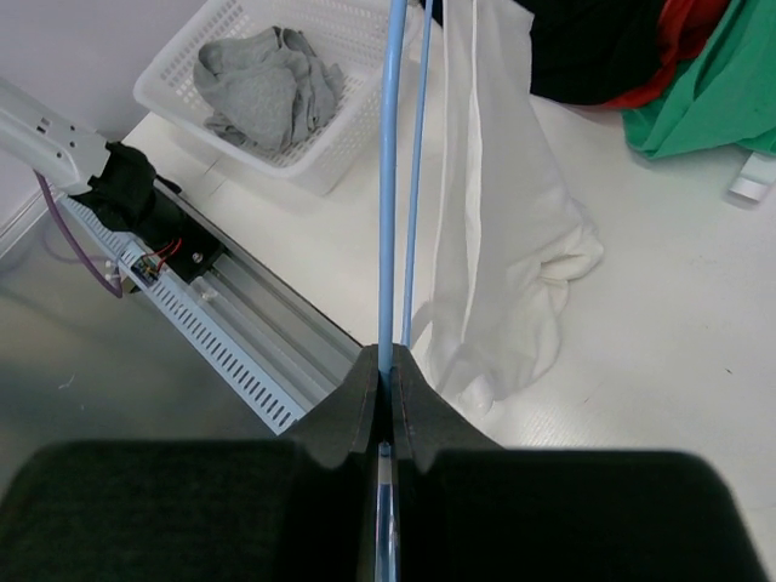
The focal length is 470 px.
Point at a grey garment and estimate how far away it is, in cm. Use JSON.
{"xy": [270, 91], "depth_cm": 61.4}
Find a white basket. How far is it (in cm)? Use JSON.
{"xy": [346, 30], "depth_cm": 63.3}
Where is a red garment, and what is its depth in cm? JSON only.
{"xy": [688, 23], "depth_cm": 40.7}
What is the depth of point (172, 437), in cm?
54.1
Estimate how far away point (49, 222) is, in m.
0.756
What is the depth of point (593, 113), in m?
0.547
